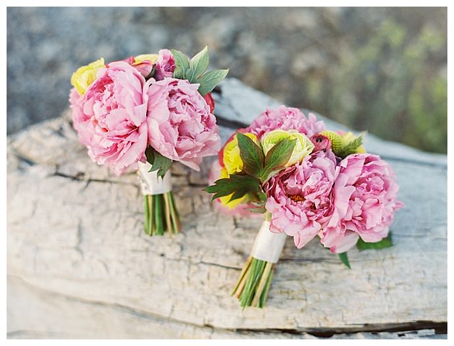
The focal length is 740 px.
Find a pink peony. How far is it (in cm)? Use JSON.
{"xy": [113, 116], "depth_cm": 84.0}
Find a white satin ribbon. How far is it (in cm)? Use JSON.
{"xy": [268, 244], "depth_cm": 93.0}
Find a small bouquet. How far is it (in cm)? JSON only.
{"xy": [302, 191], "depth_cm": 85.2}
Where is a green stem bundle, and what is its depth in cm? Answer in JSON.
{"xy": [254, 283], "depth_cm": 93.6}
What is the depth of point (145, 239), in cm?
99.8
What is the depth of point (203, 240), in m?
0.996
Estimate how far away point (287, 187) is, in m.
0.856
